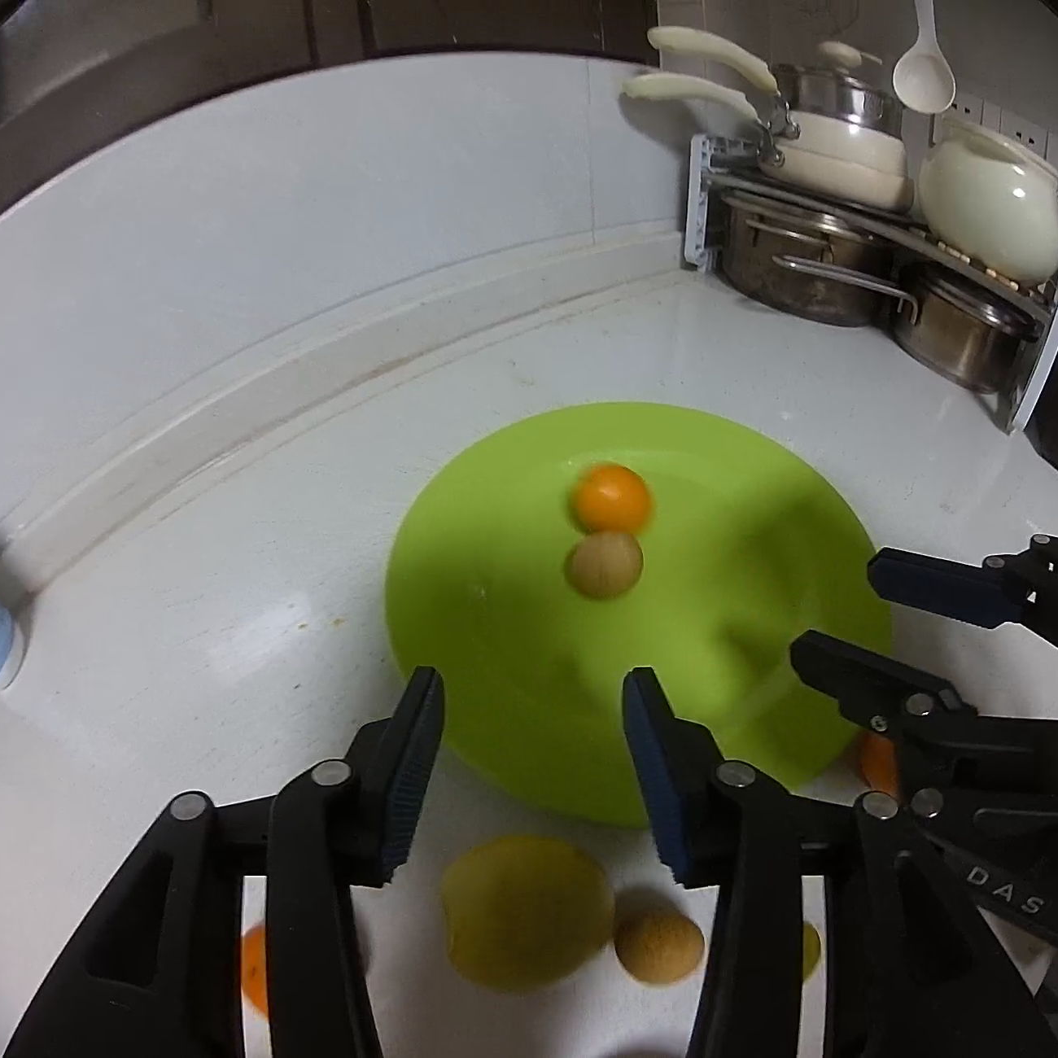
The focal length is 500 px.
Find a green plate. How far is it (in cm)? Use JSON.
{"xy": [743, 651], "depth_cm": 18.6}
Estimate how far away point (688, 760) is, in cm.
8.2
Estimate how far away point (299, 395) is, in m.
0.324
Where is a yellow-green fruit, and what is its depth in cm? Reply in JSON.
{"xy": [527, 911], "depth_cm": 10.0}
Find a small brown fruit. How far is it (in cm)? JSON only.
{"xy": [605, 562], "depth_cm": 19.6}
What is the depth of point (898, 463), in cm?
26.4
